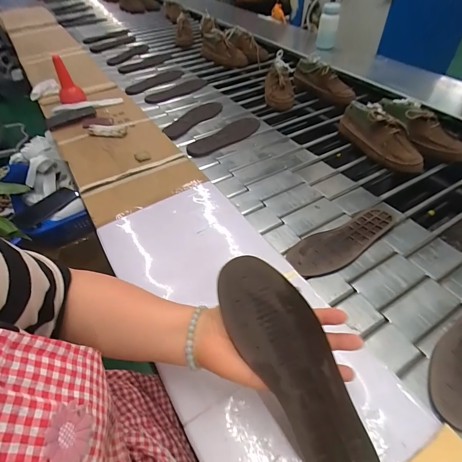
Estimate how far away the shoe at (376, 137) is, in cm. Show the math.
Opposite edges: (345, 108), (422, 170)
Physical size across the view: about 25.5 cm
Size in pixels = sqrt((422 - 345)^2 + (170 - 108)^2) = 99 px
Focal length: about 300 px
Depth = focal length * physical size / size in pixels = 300 * 25.5 / 99 = 77.3 cm
